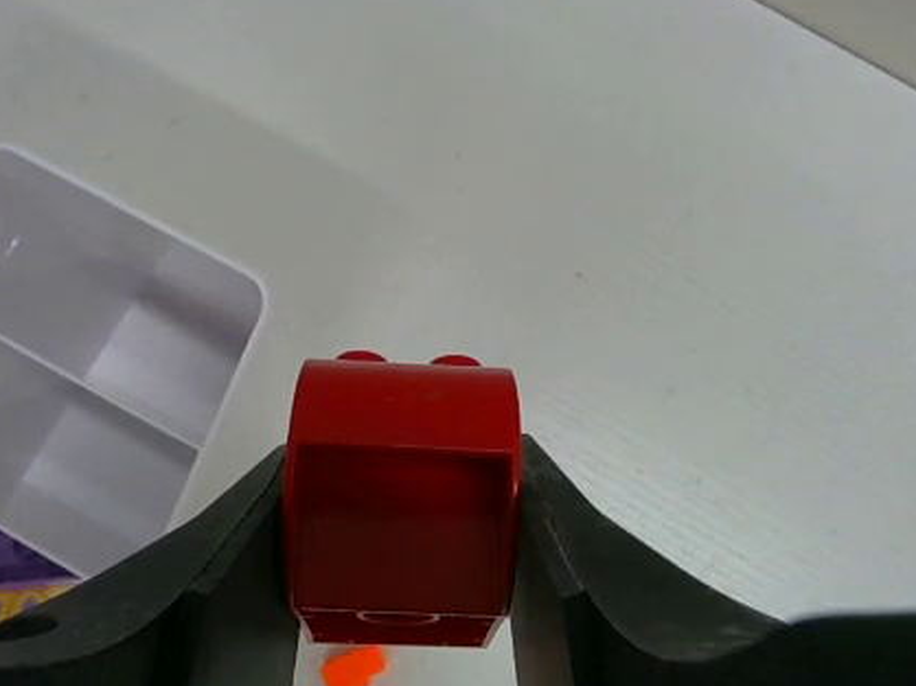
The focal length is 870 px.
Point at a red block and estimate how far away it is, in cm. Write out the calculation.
Location: (402, 476)
Edges: (395, 642), (407, 364)
Apparent size = sqrt((407 - 395)^2 + (642 - 364)^2) = 278 px
Actual size: about 4.2 cm
Depth = focal length * actual size / apparent size = 870 * 4.2 / 278 = 13.1 cm
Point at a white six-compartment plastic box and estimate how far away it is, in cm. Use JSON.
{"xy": [51, 404], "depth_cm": 34.5}
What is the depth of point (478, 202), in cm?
38.0
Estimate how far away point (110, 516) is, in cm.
34.7
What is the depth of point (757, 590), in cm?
34.4
